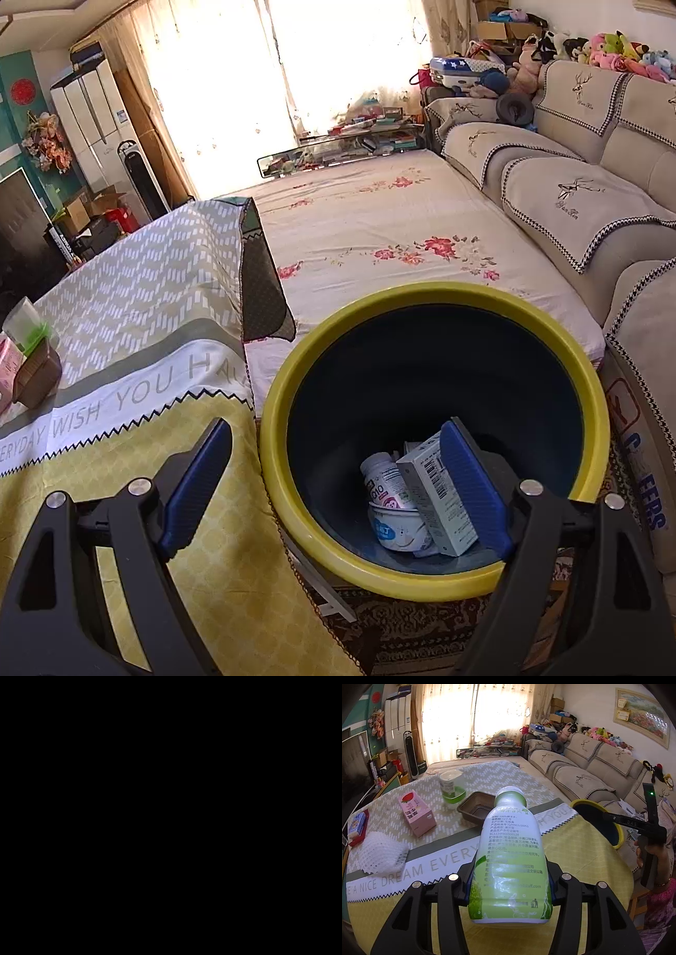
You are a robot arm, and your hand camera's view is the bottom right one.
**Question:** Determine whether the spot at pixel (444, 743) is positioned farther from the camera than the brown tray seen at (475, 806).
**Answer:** yes

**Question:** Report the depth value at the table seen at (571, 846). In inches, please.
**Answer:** approximately 8.4 in

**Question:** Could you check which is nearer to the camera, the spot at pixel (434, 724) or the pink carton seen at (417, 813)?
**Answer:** the pink carton seen at (417, 813)

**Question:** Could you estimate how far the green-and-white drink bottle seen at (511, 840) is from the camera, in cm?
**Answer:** approximately 8.6 cm

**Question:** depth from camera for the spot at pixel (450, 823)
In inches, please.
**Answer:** approximately 8.9 in

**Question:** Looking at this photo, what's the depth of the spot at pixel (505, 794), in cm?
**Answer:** approximately 14.0 cm

